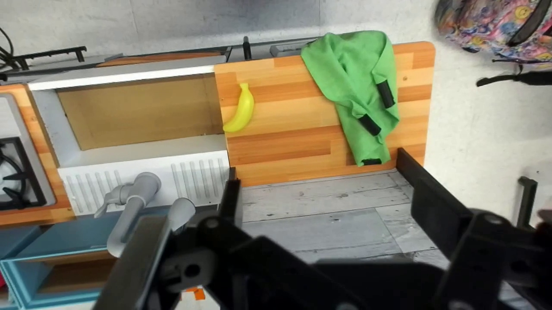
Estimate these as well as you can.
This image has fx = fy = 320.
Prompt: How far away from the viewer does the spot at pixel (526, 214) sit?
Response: The spot at pixel (526, 214) sits about 131.2 cm away.

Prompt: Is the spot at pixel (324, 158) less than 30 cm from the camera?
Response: no

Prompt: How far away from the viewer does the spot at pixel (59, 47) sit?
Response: 102.2 cm, roughly.

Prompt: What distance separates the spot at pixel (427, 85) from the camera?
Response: Its depth is about 55.9 cm.

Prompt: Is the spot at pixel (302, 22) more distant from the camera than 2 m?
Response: no

